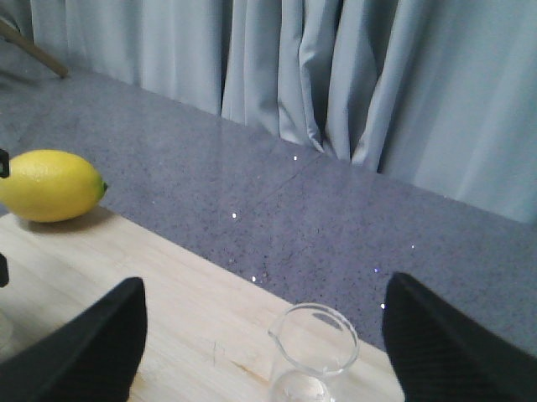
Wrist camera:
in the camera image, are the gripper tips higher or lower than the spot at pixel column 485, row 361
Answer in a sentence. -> In the camera image, the gripper tips appear higher than the spot at pixel column 485, row 361.
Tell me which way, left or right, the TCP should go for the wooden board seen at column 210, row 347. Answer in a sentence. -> The side of the gripper that the wooden board seen at column 210, row 347 is on is the left.
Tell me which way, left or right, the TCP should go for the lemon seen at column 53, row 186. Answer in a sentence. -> The side of the gripper that the lemon seen at column 53, row 186 is on is the left.
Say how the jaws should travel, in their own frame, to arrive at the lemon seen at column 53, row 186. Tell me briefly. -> It's 18.4cm left, 4.9cm down and 23.8cm forward in the gripper's frame.
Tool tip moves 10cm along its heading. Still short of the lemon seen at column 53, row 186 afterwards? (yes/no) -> Yes
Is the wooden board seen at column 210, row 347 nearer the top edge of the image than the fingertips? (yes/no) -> No.
